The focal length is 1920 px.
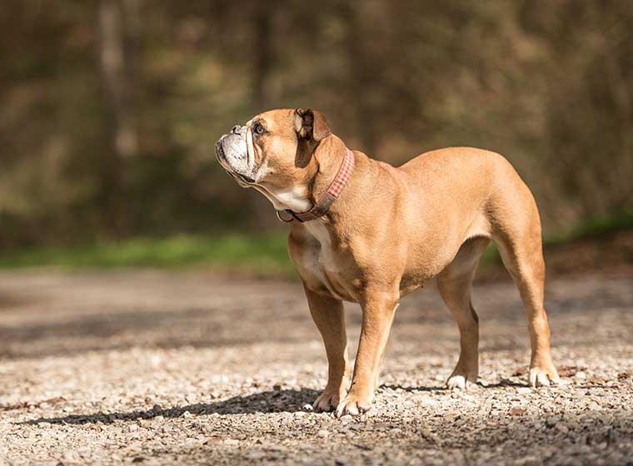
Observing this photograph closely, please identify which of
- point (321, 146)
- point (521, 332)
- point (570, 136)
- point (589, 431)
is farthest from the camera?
point (570, 136)

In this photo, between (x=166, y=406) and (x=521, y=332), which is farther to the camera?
(x=521, y=332)

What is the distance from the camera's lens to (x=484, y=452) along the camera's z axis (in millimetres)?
7934

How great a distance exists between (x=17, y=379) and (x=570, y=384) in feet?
18.0

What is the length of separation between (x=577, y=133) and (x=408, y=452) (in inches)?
971

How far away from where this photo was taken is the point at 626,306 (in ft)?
64.8

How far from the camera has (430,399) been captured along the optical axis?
10.7 meters

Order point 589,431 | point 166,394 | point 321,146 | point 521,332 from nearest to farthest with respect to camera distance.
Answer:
point 589,431 < point 321,146 < point 166,394 < point 521,332

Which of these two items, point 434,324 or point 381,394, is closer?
point 381,394

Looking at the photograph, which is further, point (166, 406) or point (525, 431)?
point (166, 406)

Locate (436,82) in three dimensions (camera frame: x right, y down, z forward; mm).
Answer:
(2265, -2830, 36062)

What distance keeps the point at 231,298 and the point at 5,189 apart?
111 ft

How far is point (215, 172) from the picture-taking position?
204 feet

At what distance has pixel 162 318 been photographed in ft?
78.6

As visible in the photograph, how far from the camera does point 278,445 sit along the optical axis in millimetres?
8594

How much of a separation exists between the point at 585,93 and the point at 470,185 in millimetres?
21233

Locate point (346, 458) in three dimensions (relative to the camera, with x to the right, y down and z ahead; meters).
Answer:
(0.12, 0.93, 7.92)

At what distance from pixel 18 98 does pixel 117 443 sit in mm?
56346

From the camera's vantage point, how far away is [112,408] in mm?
11828

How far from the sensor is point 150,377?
46.6 ft

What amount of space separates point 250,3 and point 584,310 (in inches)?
1373

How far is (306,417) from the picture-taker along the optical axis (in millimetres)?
9961

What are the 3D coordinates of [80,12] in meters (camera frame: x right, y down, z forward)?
(-7.63, -7.12, 61.94)
